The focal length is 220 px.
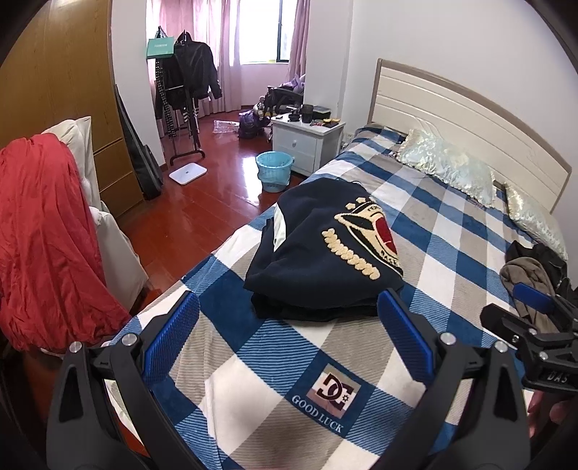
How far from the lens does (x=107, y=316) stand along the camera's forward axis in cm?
51.9

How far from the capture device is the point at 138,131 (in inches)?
52.49

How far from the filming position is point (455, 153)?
104.4 cm

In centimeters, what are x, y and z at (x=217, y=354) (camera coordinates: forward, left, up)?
(39.9, 14.6, -25.2)

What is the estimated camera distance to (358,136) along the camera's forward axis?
4.239ft

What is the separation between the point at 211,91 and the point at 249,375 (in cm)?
220.9

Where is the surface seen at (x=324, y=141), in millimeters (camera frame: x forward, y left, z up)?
(1429, -254, 630)

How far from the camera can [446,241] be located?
70.0 centimetres

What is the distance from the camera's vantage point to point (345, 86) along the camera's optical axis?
1.411m

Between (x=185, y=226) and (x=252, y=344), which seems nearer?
(x=252, y=344)

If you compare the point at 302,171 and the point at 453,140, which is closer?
the point at 453,140

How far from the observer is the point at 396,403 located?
0.338 meters

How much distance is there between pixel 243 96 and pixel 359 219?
3541 mm

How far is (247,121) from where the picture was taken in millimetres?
2146

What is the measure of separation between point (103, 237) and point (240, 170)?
136.9 centimetres

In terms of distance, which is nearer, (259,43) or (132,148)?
(132,148)

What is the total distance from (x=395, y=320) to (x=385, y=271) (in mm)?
326

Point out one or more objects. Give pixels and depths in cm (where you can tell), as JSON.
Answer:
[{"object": "white nightstand", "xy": [307, 137], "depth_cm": 146.3}, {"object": "navy sweatshirt", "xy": [325, 253], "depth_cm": 41.6}, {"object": "red cloth", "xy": [47, 239]}, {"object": "bed", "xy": [452, 224], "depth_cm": 77.2}, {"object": "blue bin", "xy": [273, 170], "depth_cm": 148.6}]
